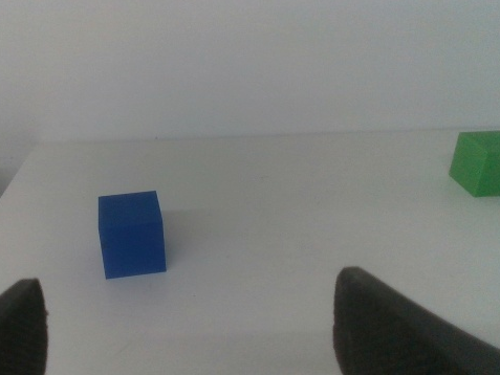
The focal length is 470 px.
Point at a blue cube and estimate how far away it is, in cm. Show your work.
Pixel: (131, 236)
Edges: (127, 194), (136, 274)
Size in pixels = √((136 − 127)² + (274 − 194)²) = 81 px
Real size ≈ 6.6 cm
Depth = focal length × real size ÷ size in pixels = 470 × 6.6 ÷ 81 = 38.3 cm
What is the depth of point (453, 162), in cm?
51.1
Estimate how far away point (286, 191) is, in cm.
50.2
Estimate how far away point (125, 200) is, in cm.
39.2
